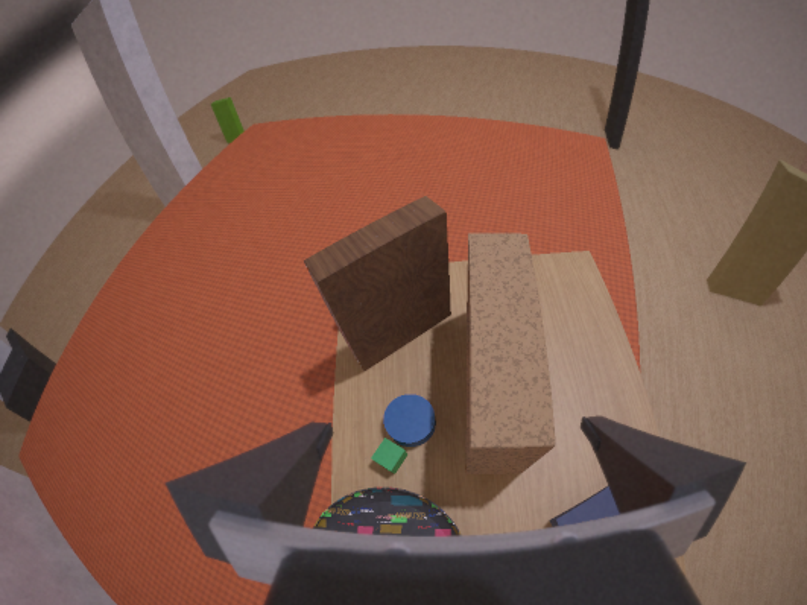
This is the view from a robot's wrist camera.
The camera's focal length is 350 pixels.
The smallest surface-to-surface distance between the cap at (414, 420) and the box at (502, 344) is 3.1cm.
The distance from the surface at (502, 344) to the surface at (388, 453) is 15.6cm.
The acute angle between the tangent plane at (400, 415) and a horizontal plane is 0°.
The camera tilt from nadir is 37°.
